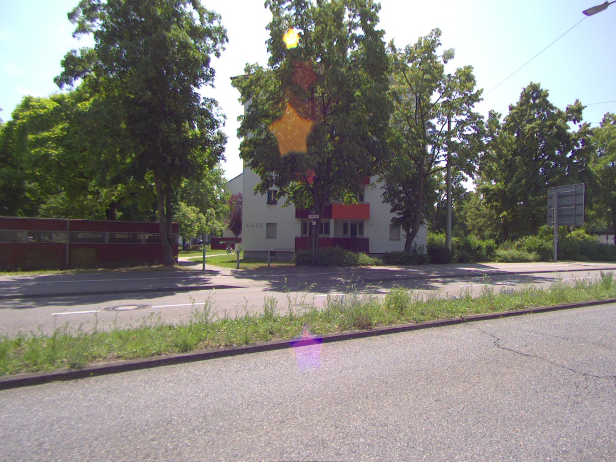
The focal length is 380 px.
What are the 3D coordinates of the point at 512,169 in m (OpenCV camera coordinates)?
(22.18, -6.35, 40.77)

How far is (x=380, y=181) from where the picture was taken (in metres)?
30.3

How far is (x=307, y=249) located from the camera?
20.1 m

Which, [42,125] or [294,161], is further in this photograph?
[42,125]

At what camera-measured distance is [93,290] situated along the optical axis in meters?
9.14

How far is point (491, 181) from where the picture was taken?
137 ft

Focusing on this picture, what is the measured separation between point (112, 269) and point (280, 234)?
739 inches

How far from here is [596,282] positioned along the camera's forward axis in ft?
31.4

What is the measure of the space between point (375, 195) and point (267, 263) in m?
15.4

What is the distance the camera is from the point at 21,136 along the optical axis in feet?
76.4

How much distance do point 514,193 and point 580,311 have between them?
37.8 meters

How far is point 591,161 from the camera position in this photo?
41002 millimetres

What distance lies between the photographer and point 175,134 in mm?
16356

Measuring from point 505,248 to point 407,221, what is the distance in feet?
29.6

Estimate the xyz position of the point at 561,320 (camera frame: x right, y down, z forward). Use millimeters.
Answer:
(4337, 1467, 6393)

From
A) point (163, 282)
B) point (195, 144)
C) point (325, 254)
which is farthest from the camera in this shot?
point (325, 254)

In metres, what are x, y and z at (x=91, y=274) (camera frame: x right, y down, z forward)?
(-6.53, 1.25, 11.53)

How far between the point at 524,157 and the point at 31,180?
46.7 m

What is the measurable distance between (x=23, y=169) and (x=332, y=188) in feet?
62.8

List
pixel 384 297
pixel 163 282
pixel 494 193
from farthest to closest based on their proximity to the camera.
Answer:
pixel 494 193
pixel 163 282
pixel 384 297

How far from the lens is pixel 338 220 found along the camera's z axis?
3116cm

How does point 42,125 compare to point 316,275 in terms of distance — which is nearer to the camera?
point 316,275

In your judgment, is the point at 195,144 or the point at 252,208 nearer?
the point at 195,144
